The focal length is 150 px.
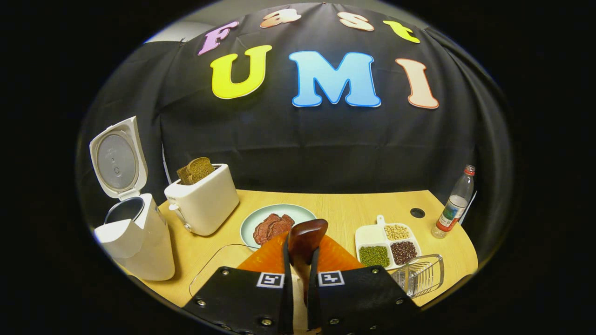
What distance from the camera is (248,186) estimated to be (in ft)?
2.230

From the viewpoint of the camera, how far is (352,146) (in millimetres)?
552

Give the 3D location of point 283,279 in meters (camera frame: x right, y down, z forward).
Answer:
(-0.008, 0.062, 0.056)

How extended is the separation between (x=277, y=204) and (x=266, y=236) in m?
0.135

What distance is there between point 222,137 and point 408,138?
2.669ft

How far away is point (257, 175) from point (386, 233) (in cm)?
56.0

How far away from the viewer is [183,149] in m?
0.648

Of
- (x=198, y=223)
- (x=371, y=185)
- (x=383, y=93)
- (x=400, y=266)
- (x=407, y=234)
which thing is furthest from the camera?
(x=371, y=185)

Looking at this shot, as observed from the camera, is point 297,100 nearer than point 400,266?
No

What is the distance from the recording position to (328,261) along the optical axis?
3.09 inches

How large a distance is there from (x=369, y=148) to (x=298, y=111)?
1.051 feet

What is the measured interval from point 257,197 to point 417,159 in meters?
0.700

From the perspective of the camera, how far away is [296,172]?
625 mm

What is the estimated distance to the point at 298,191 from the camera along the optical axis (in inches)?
25.73

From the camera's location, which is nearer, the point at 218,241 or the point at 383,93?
the point at 218,241

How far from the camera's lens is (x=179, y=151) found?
65.1 cm

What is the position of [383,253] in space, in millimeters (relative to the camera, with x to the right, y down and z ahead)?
(181, 200, 234)

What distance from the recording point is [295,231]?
8.6cm

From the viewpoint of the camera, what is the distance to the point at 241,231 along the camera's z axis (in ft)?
1.077

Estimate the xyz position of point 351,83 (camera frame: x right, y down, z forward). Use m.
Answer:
(0.205, -0.388, 0.466)

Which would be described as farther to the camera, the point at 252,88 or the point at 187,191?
the point at 252,88

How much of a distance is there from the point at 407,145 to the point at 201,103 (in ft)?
3.178

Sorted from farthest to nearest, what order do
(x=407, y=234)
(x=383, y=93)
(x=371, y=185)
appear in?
(x=371, y=185) > (x=383, y=93) > (x=407, y=234)
